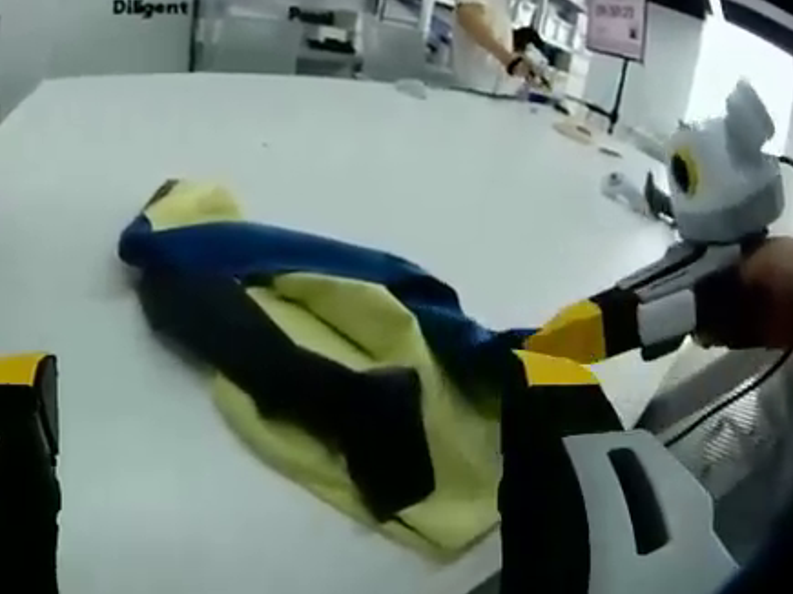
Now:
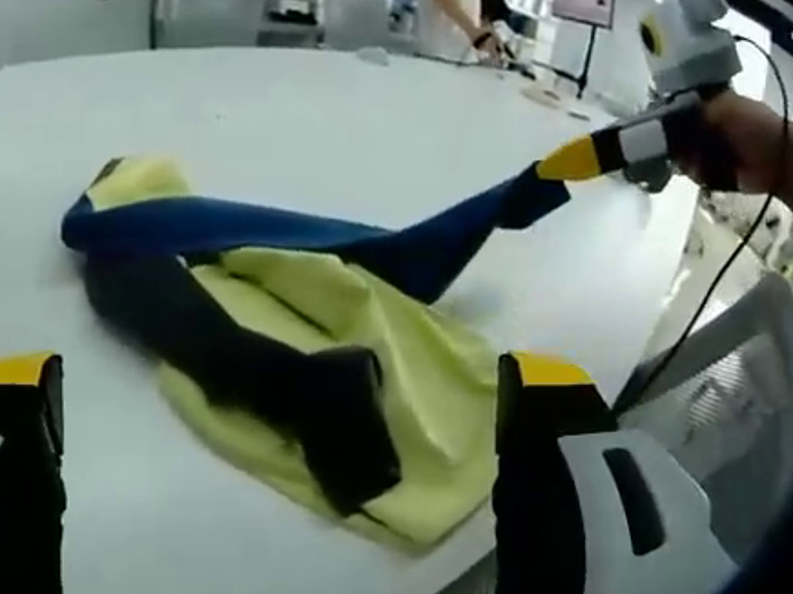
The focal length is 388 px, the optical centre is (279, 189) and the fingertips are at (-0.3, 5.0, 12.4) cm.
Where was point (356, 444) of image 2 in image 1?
[396, 456]
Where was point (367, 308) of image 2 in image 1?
[409, 333]
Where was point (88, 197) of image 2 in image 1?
[146, 217]
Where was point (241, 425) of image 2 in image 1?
[289, 436]
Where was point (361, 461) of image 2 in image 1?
[400, 473]
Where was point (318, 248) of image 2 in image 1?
[364, 277]
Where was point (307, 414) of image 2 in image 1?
[351, 428]
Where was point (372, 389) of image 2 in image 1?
[415, 407]
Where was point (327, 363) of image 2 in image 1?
[377, 381]
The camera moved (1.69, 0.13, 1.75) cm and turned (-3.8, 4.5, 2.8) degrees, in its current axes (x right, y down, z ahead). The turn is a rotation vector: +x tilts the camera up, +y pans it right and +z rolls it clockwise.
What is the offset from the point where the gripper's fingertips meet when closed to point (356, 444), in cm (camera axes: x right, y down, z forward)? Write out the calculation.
Same point in image 1: (396, 456)
Lens distortion: too large to triangulate
Depth by eye ≈ 15.2 cm
Right of the camera ≈ 3.6 cm
Down from the camera ≈ 12.1 cm
Offset = (right, down, depth) - fingertips = (3.6, 12.1, 15.2) - (-0.3, 5.0, 12.4) = (3.9, 7.1, 2.8) cm
Between the fingers? no
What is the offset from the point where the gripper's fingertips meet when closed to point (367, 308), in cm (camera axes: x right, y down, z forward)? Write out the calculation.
Same point in image 1: (409, 333)
Lens distortion: too large to triangulate
Depth by eye ≈ 22.6 cm
Right of the camera ≈ 5.4 cm
Down from the camera ≈ 7.3 cm
Offset = (right, down, depth) - fingertips = (5.4, 7.3, 22.6) - (-0.3, 5.0, 12.4) = (5.7, 2.3, 10.2) cm
Between the fingers? no
